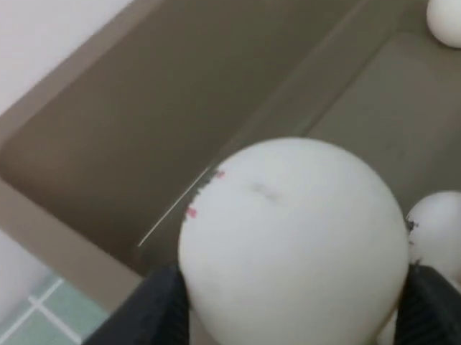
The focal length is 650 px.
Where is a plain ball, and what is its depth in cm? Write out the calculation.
Pixel: (294, 243)
Endpoints: (199, 191), (388, 317)
Size in pixels = √((388 - 199)² + (317 - 191)²) = 227 px
Real size ≈ 3.8 cm
Distance = focal length × real size / size in pixels = 650 × 3.8 / 227 = 10.9 cm
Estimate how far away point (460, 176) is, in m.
0.33
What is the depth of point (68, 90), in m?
0.30
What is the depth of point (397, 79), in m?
0.39
